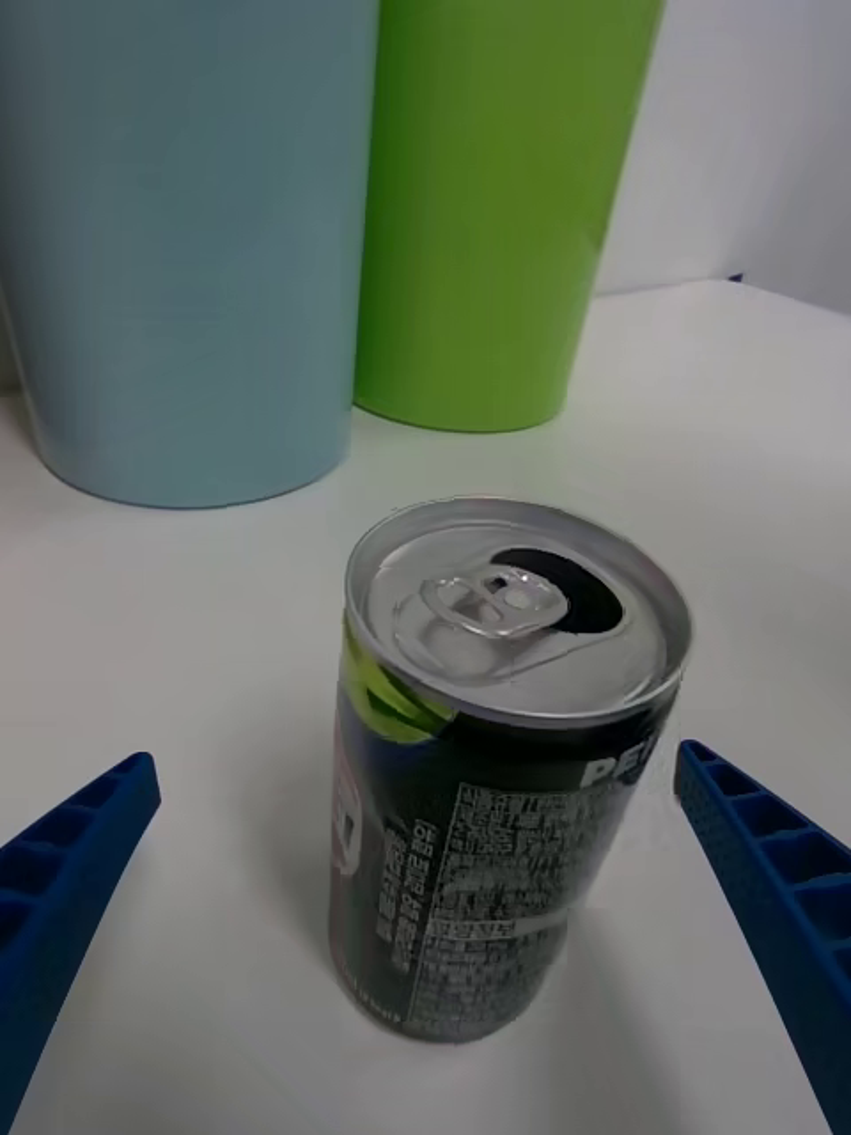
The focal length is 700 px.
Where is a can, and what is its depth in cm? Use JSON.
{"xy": [495, 706], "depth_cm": 8.9}
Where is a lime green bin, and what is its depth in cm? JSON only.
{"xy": [495, 171], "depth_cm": 30.9}
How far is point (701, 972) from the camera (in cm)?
15.9
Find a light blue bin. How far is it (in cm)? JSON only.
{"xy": [181, 238], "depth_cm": 23.7}
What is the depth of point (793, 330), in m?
0.634
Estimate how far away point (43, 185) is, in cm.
22.7
